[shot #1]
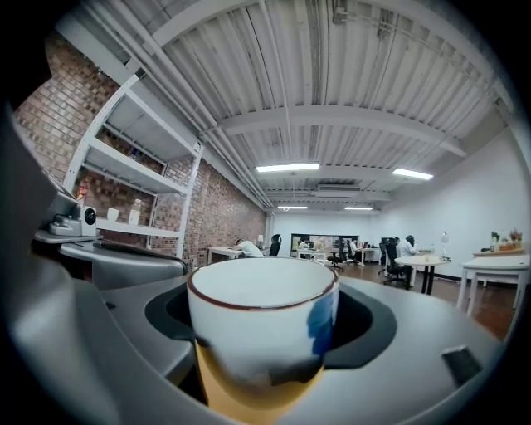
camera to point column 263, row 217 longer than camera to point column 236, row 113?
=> yep
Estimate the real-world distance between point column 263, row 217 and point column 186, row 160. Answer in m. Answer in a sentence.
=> The distance is about 4.23m.
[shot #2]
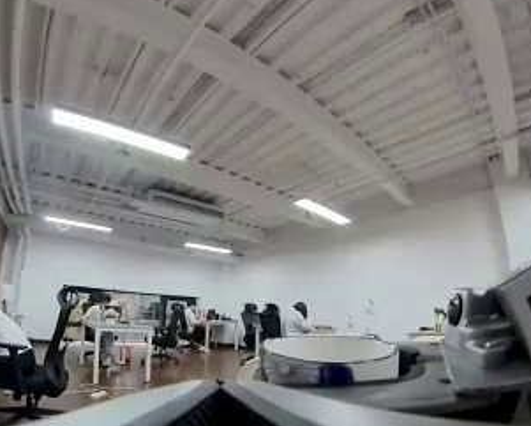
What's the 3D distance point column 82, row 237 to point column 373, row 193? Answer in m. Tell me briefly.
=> Looks like 4.77m.
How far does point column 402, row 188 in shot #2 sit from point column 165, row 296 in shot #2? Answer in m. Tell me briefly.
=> About 4.21m apart.
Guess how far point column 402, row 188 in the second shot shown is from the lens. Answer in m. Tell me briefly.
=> Looks like 3.78m.
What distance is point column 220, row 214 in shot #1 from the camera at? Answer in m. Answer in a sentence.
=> Point column 220, row 214 in shot #1 sits about 2.51m away.
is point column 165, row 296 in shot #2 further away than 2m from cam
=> yep
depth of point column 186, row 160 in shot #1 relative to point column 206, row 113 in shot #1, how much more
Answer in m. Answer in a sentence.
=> The gap is 0.36m.
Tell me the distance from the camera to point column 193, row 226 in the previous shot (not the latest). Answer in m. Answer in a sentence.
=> The depth is 1.80m.
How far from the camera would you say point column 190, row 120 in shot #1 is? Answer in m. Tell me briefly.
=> 1.30m or so.
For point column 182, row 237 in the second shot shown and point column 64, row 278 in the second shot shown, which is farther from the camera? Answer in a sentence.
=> Point column 182, row 237 in the second shot shown is deeper.
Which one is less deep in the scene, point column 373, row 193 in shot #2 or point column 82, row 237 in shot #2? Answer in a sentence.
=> It looks like point column 82, row 237 in shot #2 is nearer.
